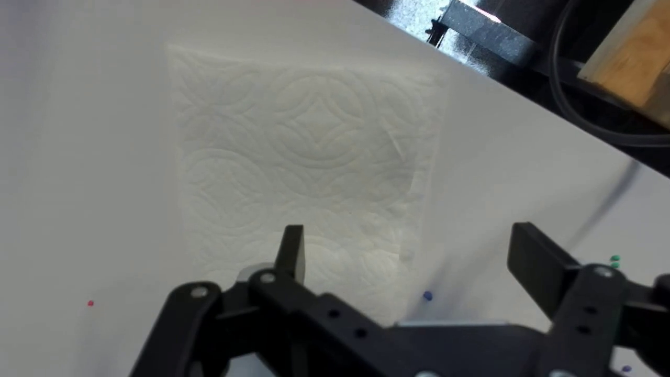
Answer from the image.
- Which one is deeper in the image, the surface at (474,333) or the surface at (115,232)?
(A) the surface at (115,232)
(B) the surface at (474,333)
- A
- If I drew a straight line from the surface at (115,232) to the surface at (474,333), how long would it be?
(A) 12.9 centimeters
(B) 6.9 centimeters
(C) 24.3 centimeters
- C
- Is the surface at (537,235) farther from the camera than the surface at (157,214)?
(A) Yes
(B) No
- B
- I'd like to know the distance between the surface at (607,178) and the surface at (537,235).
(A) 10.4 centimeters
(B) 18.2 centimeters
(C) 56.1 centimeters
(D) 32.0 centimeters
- A
